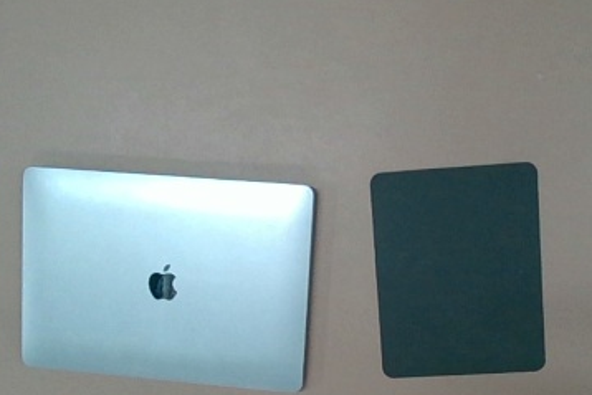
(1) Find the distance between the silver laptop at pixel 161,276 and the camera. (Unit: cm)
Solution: 66.2cm or so.
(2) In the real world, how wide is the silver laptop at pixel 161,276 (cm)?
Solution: Probably around 20.9cm.
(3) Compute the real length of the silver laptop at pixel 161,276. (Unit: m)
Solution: Approximately 0.305m.
